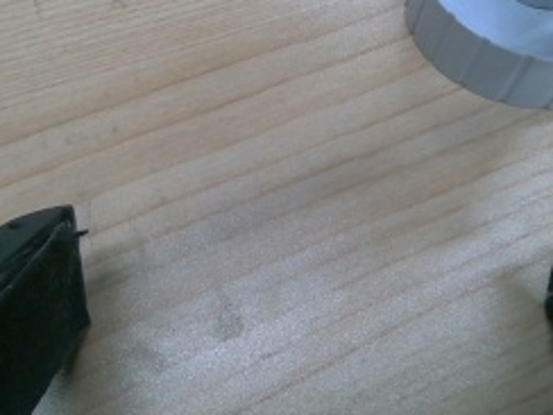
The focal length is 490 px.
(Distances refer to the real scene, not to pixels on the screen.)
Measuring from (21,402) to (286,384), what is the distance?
45 mm

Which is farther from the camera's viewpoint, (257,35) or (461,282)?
(257,35)

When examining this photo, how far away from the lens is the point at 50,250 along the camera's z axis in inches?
2.90

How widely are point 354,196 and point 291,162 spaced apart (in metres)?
0.016

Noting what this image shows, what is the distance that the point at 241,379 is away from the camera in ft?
0.301

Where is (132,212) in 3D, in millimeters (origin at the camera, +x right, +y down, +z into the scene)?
(-31, 1, 106)

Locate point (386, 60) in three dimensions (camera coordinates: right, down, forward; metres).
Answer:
(0.028, -0.038, 0.126)

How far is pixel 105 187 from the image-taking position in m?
0.108

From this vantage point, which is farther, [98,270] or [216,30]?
[216,30]

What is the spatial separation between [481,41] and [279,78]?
1.86 inches

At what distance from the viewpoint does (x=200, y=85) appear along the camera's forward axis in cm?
12.1

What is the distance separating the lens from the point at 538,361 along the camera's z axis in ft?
0.310

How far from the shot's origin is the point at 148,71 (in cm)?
12.3

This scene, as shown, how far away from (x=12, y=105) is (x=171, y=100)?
0.039m

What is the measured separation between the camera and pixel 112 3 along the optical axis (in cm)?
13.3

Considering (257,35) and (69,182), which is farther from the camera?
(257,35)

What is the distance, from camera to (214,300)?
3.86 inches

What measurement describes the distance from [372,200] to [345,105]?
0.026 metres

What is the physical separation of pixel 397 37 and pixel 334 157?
0.042 m

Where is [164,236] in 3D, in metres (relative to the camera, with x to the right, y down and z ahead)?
(-0.024, 0.006, 0.104)

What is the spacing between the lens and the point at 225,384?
0.091 meters
